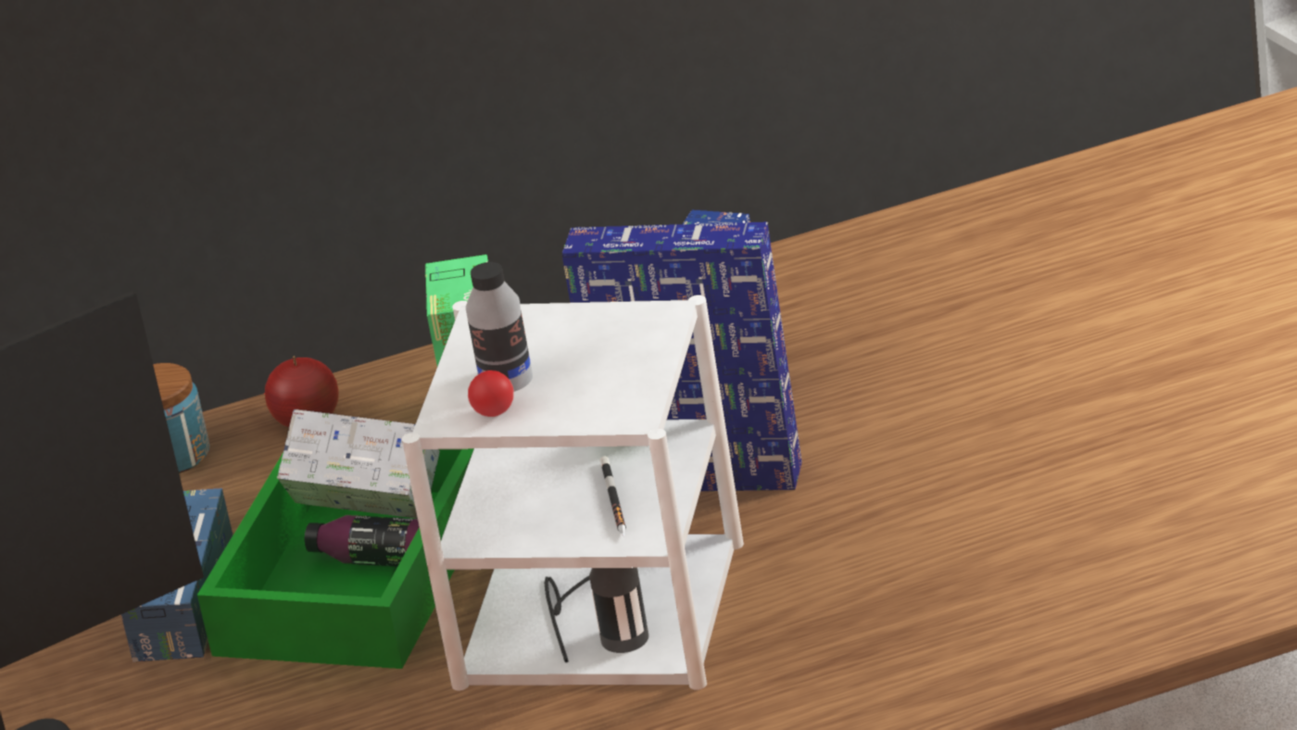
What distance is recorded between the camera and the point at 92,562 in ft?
13.233

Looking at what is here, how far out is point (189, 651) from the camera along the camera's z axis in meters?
4.245

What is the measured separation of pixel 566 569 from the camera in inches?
167.99

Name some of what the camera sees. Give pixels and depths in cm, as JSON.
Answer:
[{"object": "pen", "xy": [612, 495], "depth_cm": 410.4}]

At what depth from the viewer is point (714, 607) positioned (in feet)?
13.725

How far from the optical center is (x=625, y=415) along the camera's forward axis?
13.057 feet

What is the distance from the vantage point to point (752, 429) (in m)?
4.316

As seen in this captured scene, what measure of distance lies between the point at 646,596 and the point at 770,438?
0.223 m

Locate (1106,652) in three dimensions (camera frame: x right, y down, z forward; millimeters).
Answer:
(429, 269, 4055)

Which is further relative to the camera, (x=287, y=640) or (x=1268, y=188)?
(x=1268, y=188)

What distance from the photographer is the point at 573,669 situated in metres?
4.127

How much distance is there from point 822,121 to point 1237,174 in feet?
1.776

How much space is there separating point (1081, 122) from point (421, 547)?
1.281 meters

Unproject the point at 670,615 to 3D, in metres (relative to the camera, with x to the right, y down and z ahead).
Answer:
(0.021, 0.242, 4.178)

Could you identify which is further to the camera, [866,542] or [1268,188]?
[1268,188]

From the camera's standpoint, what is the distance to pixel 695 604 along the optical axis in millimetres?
4188

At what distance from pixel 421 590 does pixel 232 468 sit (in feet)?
1.252

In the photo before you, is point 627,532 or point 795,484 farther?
point 795,484
